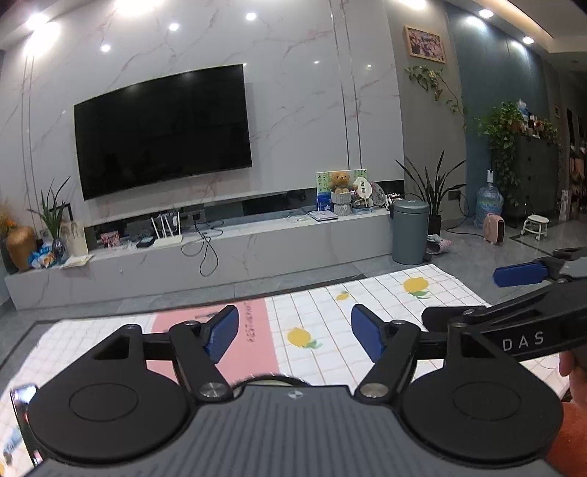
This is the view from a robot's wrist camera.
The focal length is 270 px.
The TV console at <219, 252> is how far from the camera?
=> Roughly 163 cm from the viewpoint.
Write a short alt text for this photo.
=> Black gripper jaws reach over a white table in a living room with a large wall-mounted TV.
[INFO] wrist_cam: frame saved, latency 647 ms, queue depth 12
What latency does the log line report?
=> The log line reports a latency of 647 ms.
Would you say the grey bin at <409, 233> lies more than 90 cm from where the camera is?
=> yes
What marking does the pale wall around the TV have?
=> Thin grey marble-like veins
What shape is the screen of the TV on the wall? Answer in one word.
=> Rectangular
